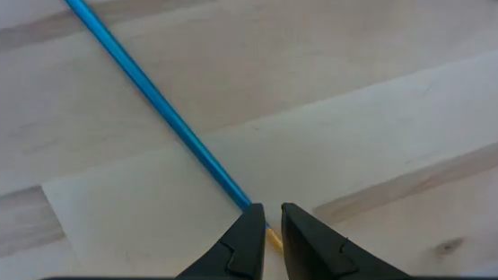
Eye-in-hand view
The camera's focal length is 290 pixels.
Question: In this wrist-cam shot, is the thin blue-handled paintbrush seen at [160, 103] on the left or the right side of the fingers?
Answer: Left

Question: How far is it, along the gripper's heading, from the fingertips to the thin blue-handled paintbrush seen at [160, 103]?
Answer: About 0.007 m

